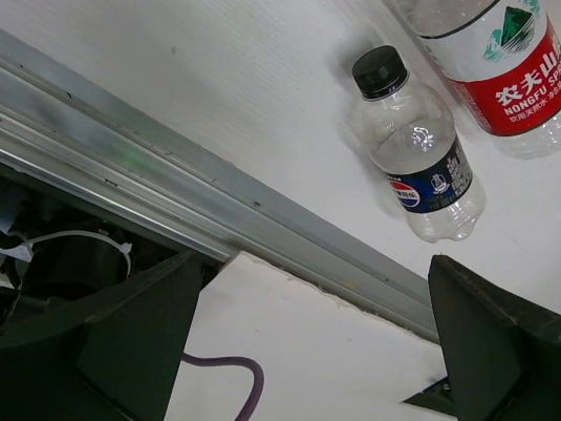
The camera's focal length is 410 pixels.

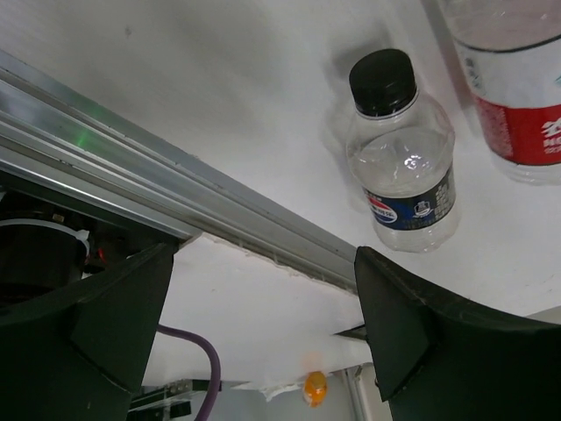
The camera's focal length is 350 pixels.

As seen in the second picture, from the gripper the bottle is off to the right.
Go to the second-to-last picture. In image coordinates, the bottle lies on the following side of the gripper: right.
